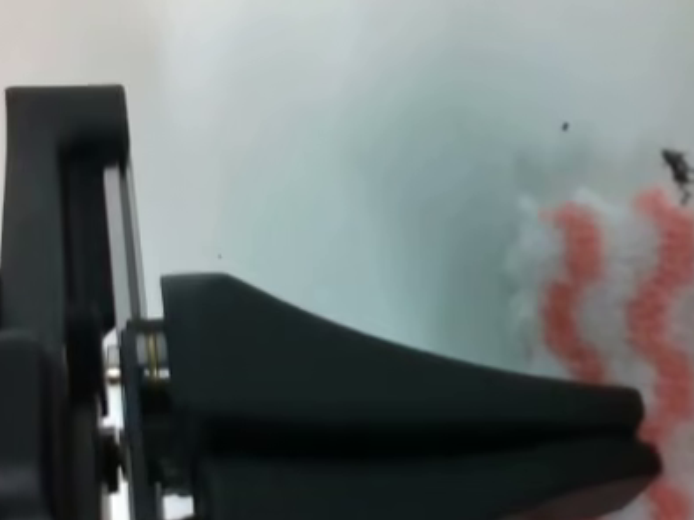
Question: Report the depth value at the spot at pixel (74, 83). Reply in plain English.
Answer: About 22.0 centimeters.

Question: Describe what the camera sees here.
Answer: A black gripper reaches in from the left over a pale, smooth surface. At the right edge is a fluffy white cloth with wavy reddish stripes, and a few small dark specks lie on the surface near it.

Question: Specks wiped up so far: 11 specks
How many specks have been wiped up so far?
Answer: So far, 11 specks have been wiped up.

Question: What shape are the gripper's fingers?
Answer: They are long and taper toward their tips.

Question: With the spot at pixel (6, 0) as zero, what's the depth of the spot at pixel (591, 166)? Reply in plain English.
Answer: Depth difference is -4.9 centimeters.

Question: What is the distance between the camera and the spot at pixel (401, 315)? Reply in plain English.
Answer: I'd say 19.3 centimeters.

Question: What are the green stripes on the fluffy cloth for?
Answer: The stripes are red, not green.

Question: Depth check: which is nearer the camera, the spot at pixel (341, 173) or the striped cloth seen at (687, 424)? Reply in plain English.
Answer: That would be the striped cloth seen at (687, 424).

